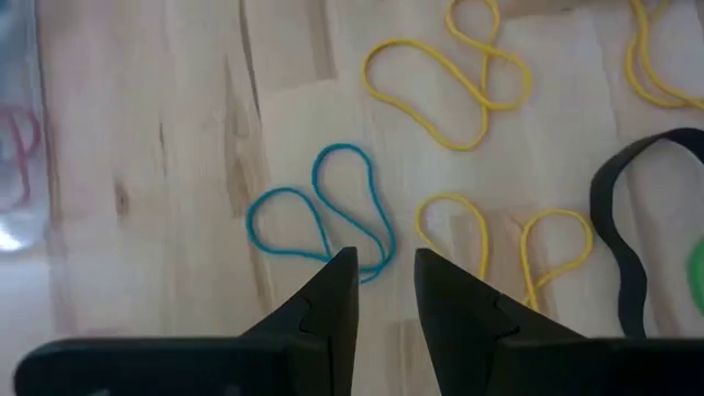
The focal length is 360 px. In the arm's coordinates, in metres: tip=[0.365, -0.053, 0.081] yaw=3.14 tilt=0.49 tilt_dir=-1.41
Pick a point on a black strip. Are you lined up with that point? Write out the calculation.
Black strip: pixel (609, 174)
Spot straight below the gripper: (387, 257)
Gap right in the picture ≈ 0.106 m
Gap up in the picture ≈ 0.038 m
Picture right, in the arm's axes = (cos(yaw), sin(yaw)) = (cos(3.14), sin(3.14)) = (-1.000, 0.002)
Picture up, in the arm's axes = (-sin(yaw), cos(yaw)) = (-0.002, -1.000)
Move = gap right · picture right + gap up · picture up = 0.106 · (-1.000, 0.002) + 0.038 · (-0.002, -1.000) = (-0.106, -0.038) m
Target = tip + move = (0.365, -0.053) + (-0.106, -0.038) = (0.259, -0.091) m
Length of the move = √((-0.106)² + (-0.038)²) = 0.113 m
Lined up (within 0.02 m)? 0.113 ≥ 0.02, so no
